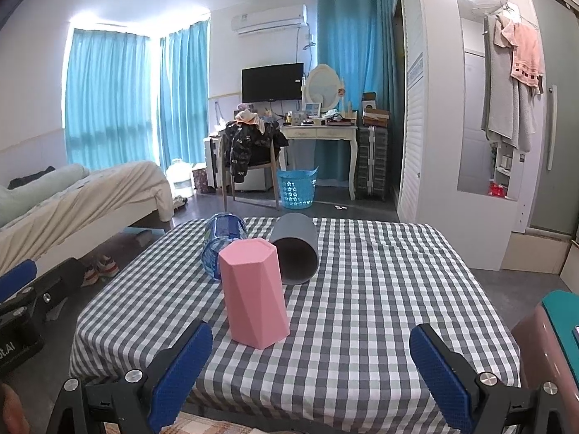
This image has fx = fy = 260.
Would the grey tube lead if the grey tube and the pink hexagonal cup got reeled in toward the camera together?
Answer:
no
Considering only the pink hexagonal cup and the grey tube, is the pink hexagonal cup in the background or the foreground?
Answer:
the foreground
